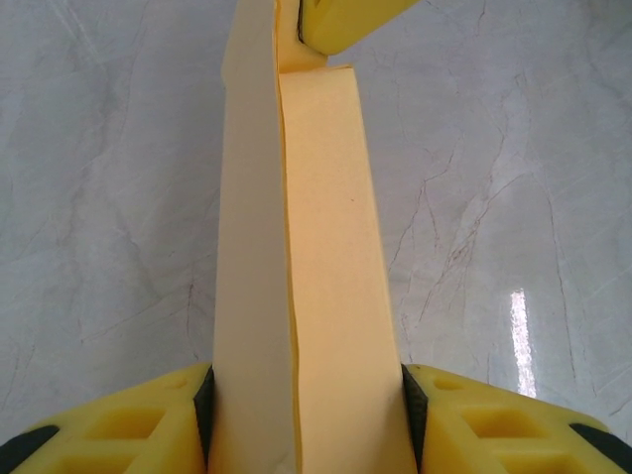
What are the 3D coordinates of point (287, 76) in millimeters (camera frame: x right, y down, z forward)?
(-9, -48, 117)

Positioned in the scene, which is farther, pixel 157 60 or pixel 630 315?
pixel 157 60

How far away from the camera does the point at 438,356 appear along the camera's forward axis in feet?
0.594

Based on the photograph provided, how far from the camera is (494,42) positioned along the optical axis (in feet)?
0.938

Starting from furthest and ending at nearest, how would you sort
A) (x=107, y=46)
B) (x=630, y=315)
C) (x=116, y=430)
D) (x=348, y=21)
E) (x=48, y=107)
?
(x=107, y=46)
(x=48, y=107)
(x=630, y=315)
(x=348, y=21)
(x=116, y=430)

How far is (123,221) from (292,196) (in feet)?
0.534

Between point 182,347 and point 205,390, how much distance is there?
117mm

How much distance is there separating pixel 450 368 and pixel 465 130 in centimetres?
14.8

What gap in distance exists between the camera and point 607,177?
0.741ft

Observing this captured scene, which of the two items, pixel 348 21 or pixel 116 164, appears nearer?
pixel 348 21

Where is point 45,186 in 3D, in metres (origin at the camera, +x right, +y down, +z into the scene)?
(-0.166, -0.031, 0.234)

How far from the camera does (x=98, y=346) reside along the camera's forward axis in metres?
0.187

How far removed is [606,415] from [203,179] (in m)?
0.232

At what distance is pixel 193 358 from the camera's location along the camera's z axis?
183 mm

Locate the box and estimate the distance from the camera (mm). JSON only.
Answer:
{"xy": [316, 248], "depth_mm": 90}

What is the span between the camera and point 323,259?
89 millimetres

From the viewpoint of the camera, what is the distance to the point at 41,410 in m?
0.174

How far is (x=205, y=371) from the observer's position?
0.083 metres
